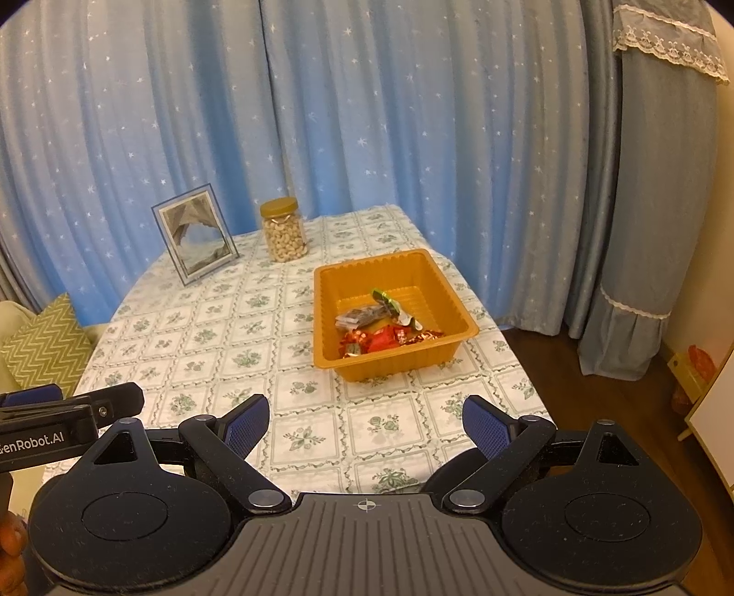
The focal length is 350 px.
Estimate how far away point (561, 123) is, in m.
0.99
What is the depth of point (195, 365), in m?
0.55
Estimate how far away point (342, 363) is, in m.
0.42
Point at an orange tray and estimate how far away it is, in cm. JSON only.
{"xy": [408, 276], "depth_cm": 64.7}
